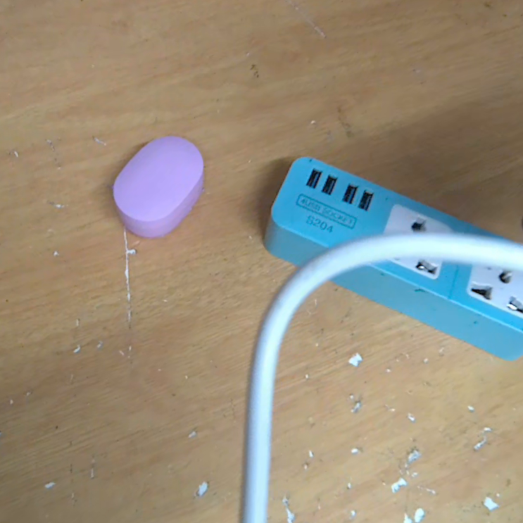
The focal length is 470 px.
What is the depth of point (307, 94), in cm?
33.2
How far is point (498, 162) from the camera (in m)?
0.32
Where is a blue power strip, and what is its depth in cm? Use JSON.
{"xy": [494, 307], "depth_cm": 24.2}
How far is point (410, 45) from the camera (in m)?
0.36
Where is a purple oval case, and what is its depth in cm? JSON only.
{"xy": [156, 189], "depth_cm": 26.7}
